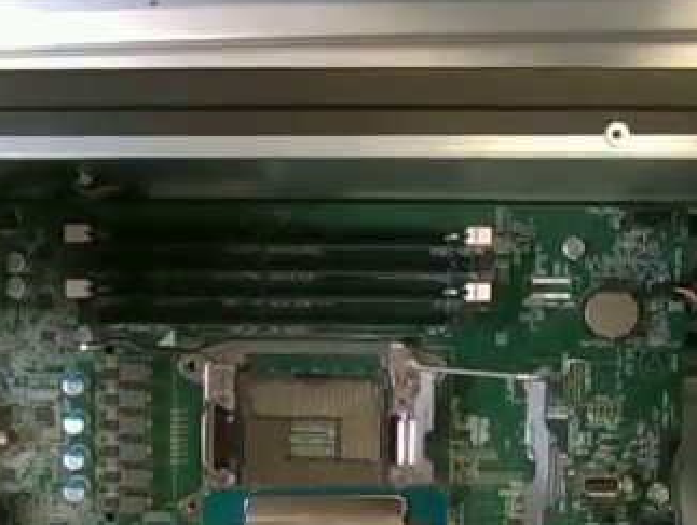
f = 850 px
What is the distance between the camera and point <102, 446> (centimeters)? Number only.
32.3
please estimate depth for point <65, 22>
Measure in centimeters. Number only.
19.6
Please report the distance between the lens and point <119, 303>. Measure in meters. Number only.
0.325
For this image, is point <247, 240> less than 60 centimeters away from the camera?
yes
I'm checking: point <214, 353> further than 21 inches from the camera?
no
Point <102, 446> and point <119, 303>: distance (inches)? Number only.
2.2
